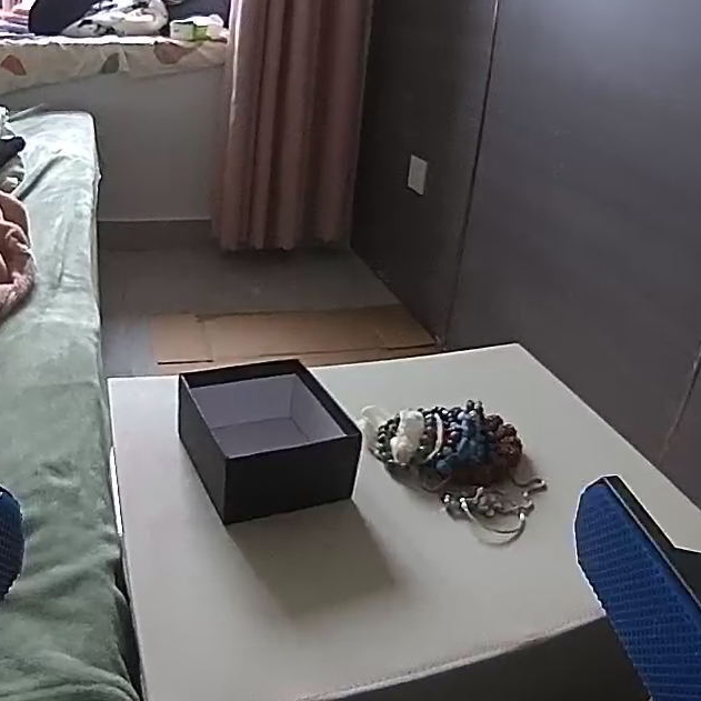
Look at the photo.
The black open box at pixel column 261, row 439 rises 58 mm from the table.
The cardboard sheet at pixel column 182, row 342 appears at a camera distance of 1616 mm.
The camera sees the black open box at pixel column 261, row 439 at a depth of 556 mm.
